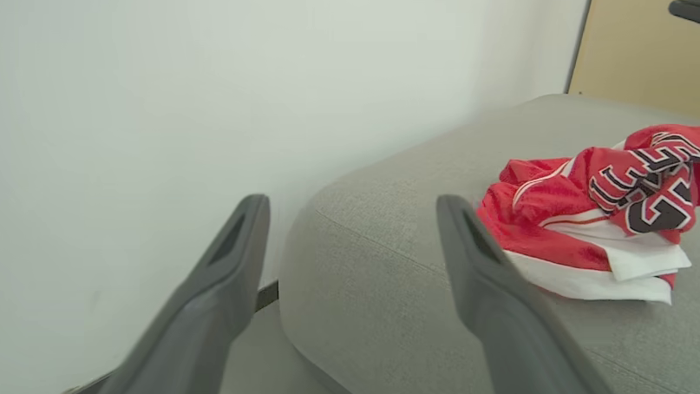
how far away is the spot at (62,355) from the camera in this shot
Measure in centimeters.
62.9 cm.
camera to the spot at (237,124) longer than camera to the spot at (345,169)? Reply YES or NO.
NO.
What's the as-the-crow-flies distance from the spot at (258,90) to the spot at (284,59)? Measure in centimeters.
7.6 cm.
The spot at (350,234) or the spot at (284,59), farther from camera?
The spot at (284,59).
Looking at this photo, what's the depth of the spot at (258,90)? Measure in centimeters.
72.1 cm.
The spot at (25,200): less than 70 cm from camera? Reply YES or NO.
YES.
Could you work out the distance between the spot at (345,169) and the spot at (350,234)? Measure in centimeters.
42.7 cm.
